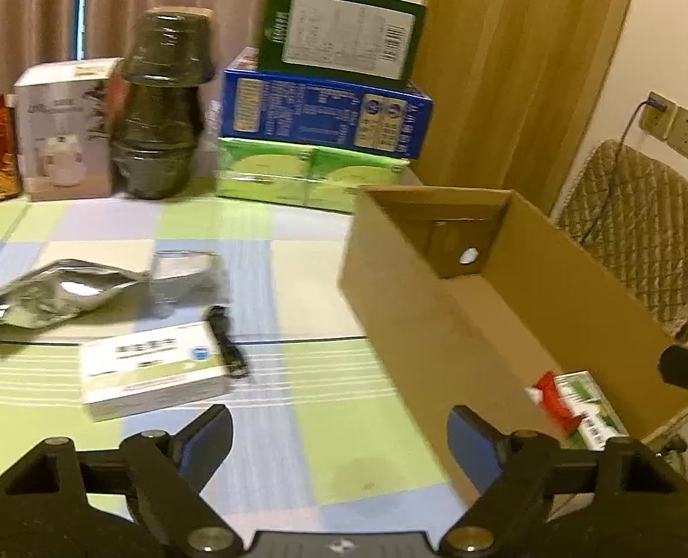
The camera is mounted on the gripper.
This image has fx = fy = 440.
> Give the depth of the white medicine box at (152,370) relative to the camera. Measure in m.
Approximately 0.335 meters.
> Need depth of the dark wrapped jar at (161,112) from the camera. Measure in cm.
Approximately 50.6 centimeters.
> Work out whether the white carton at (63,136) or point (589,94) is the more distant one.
Point (589,94).
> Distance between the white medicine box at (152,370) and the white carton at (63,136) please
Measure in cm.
Approximately 37.4 centimeters.
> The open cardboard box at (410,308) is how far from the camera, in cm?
Approximately 35.8 centimeters.
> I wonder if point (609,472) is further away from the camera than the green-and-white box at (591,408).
Nope.
